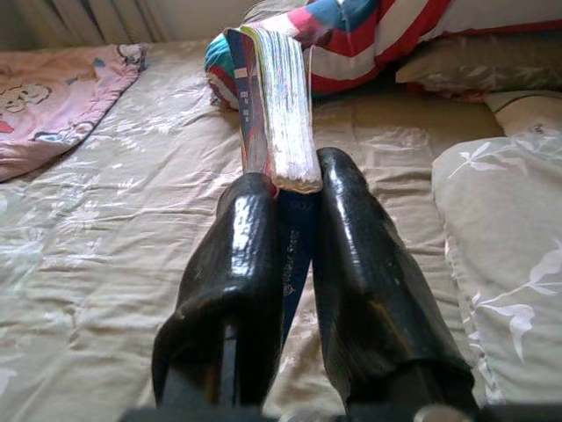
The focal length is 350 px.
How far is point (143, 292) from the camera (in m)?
0.528
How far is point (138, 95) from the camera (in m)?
1.034
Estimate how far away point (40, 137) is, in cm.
83.9
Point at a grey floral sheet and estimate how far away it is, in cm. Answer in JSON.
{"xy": [102, 228], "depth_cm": 64.6}
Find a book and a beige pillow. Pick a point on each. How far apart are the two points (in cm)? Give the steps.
Book: at (272, 76), depth ≈ 10.4 cm
Beige pillow: at (500, 61), depth ≈ 70.5 cm
Offset in the image plane ≈ 52.4 cm
Depth offset = 70.5 - 10.4 = 60.1 cm
Total distance = √(offset in the image plane² + depth offset²) = √(52.4² + 60.1²) = 79.7 cm
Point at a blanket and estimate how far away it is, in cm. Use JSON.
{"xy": [57, 94], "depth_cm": 105.8}
